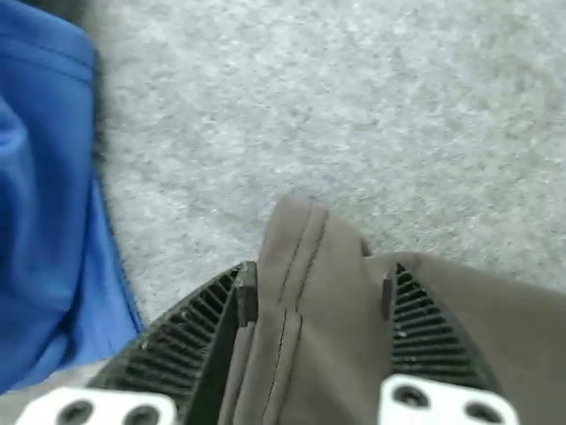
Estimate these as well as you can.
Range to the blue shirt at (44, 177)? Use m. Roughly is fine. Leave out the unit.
0.14
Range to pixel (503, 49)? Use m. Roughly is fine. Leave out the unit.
0.16
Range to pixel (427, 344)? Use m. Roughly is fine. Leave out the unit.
0.09
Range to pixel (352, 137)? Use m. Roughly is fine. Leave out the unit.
0.16
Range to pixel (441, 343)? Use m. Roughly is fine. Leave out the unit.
0.09
